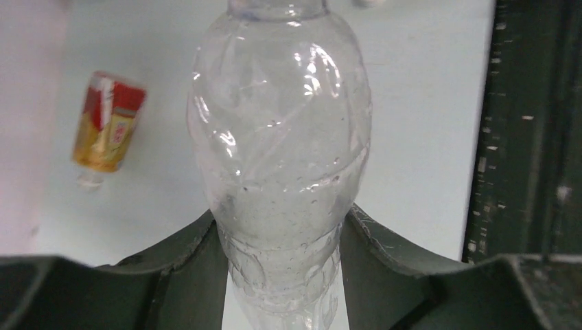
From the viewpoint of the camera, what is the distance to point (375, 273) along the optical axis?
0.076 m

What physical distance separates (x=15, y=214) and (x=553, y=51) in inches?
32.56

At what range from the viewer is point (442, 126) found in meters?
0.296

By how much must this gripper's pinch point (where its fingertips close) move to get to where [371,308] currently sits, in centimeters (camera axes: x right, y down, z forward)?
(2.4, 2.2, -6.8)

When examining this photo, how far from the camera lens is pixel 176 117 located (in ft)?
1.432

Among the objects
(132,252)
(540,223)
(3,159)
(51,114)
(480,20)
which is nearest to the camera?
(540,223)

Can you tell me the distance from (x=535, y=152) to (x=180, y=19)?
48.0 centimetres

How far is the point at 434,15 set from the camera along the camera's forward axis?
0.306m

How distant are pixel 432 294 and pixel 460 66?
1.015ft

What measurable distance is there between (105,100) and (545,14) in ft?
1.682

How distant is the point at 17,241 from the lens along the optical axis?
0.554 metres

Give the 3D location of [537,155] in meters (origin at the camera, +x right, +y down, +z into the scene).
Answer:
(0.219, -0.010, 0.262)

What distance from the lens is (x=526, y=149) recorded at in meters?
0.265

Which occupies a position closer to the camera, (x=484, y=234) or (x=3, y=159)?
(x=484, y=234)

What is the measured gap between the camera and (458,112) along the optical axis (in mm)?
292

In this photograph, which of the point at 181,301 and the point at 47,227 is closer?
the point at 181,301

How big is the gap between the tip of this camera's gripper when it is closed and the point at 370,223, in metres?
0.055

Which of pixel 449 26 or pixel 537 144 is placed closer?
pixel 537 144

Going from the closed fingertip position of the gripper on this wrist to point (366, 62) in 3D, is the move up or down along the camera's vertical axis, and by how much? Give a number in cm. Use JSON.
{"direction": "up", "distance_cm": 13.3}

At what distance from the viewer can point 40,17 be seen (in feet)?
1.798

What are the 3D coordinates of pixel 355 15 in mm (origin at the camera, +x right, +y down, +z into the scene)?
(72, -173, 339)

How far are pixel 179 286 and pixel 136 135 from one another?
18.00 inches

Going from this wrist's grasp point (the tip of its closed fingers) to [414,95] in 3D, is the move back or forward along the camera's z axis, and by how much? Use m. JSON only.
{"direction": "forward", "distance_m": 0.159}

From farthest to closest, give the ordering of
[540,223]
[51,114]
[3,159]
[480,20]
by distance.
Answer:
[51,114]
[3,159]
[480,20]
[540,223]

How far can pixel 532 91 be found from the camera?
0.266m

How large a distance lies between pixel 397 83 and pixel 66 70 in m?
0.603

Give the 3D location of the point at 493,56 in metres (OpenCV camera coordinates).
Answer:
(0.193, -0.105, 0.281)
